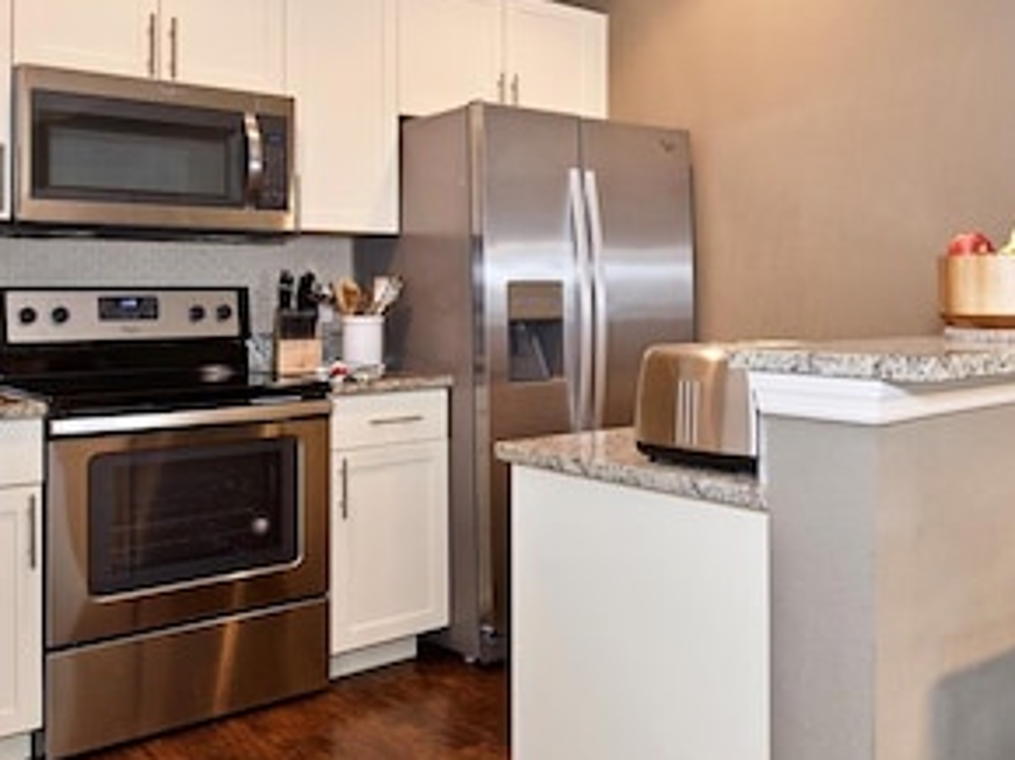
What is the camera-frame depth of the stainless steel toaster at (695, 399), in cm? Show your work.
Edges: (695, 342), (695, 465)
Real size across the line of sight: about 19.5 cm
Size in pixels = 465 - 342 = 123 px
Focal length: about 1130 px
Distance = focal length * real size / size in pixels = 1130 * 19.5 / 123 = 179.1 cm
